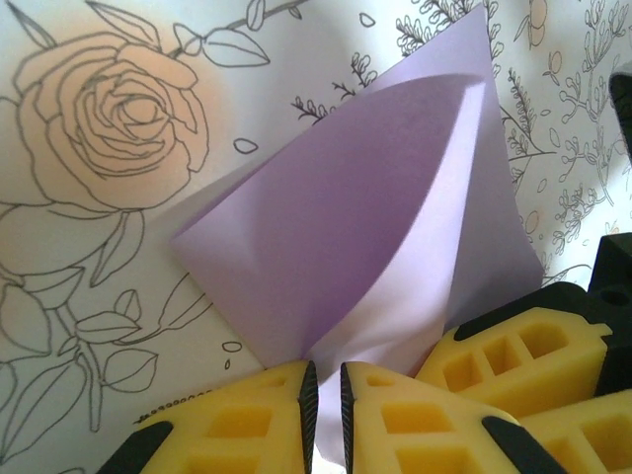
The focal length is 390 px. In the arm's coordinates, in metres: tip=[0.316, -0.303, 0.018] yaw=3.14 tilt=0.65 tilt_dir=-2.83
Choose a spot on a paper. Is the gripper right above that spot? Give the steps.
Paper: at (375, 207)
Spot straight below the gripper: (323, 375)
Error right in the image ≈ 0.013 m
Error up in the image ≈ 0.041 m
Image right, in the arm's axes = (cos(yaw), sin(yaw)) = (cos(3.14), sin(3.14)) = (-1.000, 0.002)
Image up, in the arm's axes = (-sin(yaw), cos(yaw)) = (-0.002, -1.000)
Move = error right * image right + error up * image up = 0.013 * (-1.000, 0.002) + 0.041 * (-0.002, -1.000) = (-0.013, -0.041) m
Target = tip + move = (0.316, -0.303) + (-0.013, -0.041) = (0.303, -0.344) m
Distance to move = sqrt((-0.013)^2 + (-0.041)^2) = 0.043 m
Lined up (within 0.02 m)? 0.043 >= 0.02, so no
